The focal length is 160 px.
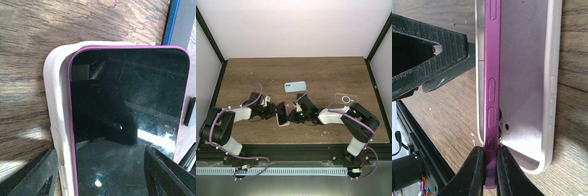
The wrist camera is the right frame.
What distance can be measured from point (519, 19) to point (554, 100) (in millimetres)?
66

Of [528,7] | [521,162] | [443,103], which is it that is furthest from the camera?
[443,103]

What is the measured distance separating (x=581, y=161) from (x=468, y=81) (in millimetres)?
132

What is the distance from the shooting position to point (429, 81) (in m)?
0.165

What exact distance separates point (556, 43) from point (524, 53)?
0.028m

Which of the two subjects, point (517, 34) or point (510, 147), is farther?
point (510, 147)

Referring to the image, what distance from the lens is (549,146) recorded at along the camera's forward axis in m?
0.109

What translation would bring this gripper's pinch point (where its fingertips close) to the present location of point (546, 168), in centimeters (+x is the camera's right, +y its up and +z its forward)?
(4.2, -1.7, 2.2)

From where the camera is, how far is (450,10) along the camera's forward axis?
0.196 metres

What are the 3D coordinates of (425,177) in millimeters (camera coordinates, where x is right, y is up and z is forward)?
(-136, -168, 333)

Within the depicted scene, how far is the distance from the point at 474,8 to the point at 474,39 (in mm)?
30

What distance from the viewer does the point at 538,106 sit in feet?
0.384

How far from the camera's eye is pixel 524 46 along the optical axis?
12.0 cm

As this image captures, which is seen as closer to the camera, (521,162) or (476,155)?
(476,155)

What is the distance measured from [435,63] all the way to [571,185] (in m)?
0.119

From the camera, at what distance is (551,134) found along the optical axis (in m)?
0.108

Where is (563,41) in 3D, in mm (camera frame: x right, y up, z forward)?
(45, 35, 98)

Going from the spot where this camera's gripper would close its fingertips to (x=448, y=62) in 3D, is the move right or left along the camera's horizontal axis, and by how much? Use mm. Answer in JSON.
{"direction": "left", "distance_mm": 26}

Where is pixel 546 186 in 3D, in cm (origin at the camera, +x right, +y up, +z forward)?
(4.3, -6.7, 12.1)

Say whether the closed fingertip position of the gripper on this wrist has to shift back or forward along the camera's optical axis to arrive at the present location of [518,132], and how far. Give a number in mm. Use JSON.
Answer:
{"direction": "forward", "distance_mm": 40}

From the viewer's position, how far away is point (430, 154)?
32.4 cm

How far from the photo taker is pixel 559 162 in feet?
0.359

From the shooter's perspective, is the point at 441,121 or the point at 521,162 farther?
the point at 441,121

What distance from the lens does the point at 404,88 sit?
99 millimetres

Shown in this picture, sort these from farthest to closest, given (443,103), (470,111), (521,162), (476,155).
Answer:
(443,103), (470,111), (521,162), (476,155)

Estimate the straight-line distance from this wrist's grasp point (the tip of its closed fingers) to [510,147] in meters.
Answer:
0.053
